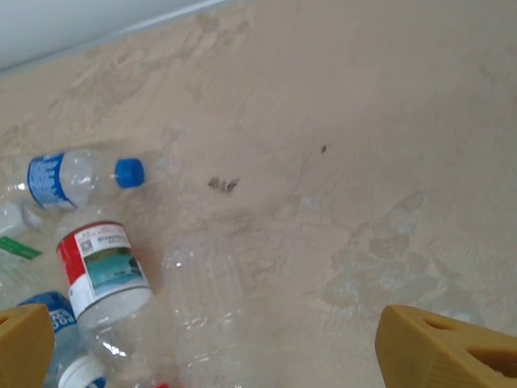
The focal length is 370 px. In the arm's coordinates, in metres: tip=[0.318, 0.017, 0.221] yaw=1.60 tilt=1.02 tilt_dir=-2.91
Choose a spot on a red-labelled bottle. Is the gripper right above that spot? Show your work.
Red-labelled bottle: pixel (104, 280)
Going straight down, the gripper lands at: (306, 373)
Gap right in the image ≈ -0.138 m
Gap up in the image ≈ 0.063 m
Image right, in the arm's axes = (cos(yaw), sin(yaw)) = (cos(1.60), sin(1.60)) = (-0.029, 1.000)
Image up, in the arm's axes = (-sin(yaw), cos(yaw)) = (-1.000, -0.029)
Move = gap right * image right + gap up * image up = -0.138 * (-0.029, 1.000) + 0.063 * (-1.000, -0.029) = (-0.059, -0.140) m
Target = tip + move = (0.318, 0.017) + (-0.059, -0.140) = (0.259, -0.123) m
Distance to move = sqrt((-0.059)^2 + (-0.140)^2) = 0.152 m
Lined up (within 0.02 m)? 0.152 >= 0.02, so no
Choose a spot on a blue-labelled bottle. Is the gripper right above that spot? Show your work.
Blue-labelled bottle: pixel (76, 178)
Going straight down, the gripper lands at: (306, 373)
Gap right in the image ≈ -0.200 m
Gap up in the image ≈ 0.175 m
Image right, in the arm's axes = (cos(yaw), sin(yaw)) = (cos(1.60), sin(1.60)) = (-0.029, 1.000)
Image up, in the arm's axes = (-sin(yaw), cos(yaw)) = (-1.000, -0.029)
Move = gap right * image right + gap up * image up = -0.200 * (-0.029, 1.000) + 0.175 * (-1.000, -0.029) = (-0.169, -0.205) m
Target = tip + move = (0.318, 0.017) + (-0.169, -0.205) = (0.149, -0.188) m
Distance to move = sqrt((-0.169)^2 + (-0.205)^2) = 0.266 m
Lined up (within 0.02 m)? 0.266 >= 0.02, so no
